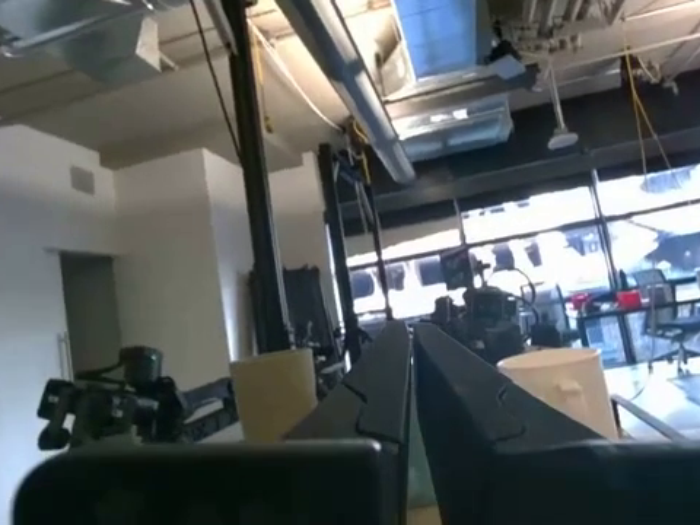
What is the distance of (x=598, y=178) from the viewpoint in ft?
15.21

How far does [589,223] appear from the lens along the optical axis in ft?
15.16

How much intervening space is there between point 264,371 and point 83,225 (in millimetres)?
4419

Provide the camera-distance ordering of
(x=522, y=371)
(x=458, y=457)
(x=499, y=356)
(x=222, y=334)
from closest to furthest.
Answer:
1. (x=458, y=457)
2. (x=522, y=371)
3. (x=499, y=356)
4. (x=222, y=334)

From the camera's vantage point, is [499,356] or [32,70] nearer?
[499,356]

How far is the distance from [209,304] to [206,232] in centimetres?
63.2

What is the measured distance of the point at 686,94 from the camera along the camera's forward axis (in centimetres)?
445.4

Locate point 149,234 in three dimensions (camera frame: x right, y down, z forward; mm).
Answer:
(-1808, -258, 4380)

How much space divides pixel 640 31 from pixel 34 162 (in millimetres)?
5080

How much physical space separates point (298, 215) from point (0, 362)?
8.574ft

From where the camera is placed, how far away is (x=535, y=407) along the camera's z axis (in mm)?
65

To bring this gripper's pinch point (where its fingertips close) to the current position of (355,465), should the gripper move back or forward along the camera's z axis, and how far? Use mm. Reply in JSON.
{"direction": "back", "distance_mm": 74}

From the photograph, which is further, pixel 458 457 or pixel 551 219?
pixel 551 219

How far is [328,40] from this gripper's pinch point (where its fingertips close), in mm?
2591

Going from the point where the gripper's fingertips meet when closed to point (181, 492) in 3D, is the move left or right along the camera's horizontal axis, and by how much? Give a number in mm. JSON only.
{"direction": "left", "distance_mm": 29}

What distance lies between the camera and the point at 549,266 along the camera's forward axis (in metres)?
4.68

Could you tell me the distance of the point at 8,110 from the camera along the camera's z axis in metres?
3.68

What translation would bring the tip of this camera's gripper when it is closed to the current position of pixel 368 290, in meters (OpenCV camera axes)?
(0.159, 0.247, 4.357)

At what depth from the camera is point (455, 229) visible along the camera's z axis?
16.137ft

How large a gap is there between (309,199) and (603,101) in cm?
313.6

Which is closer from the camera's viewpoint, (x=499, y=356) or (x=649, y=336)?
(x=499, y=356)

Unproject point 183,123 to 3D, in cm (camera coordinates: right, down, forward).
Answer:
(-140.8, -118.0, 407.8)

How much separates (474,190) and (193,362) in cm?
319.5

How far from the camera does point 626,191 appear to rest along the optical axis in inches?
179.67

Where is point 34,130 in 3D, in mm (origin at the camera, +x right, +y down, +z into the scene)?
(-2571, -1078, 3974)

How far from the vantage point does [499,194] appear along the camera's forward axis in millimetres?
4877

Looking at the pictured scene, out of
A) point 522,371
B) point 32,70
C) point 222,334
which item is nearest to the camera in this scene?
point 522,371
